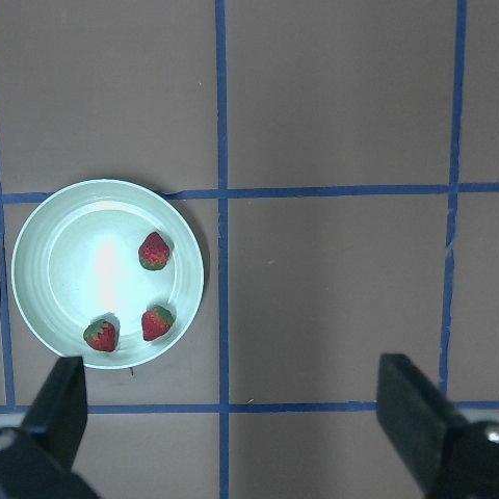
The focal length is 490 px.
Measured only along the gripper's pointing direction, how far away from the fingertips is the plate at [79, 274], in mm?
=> 349 millimeters
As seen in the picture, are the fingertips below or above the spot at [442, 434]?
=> above
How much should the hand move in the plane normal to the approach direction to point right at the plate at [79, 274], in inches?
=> left by 5.6 inches, down by 2.5 inches
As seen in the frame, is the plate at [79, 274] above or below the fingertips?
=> above
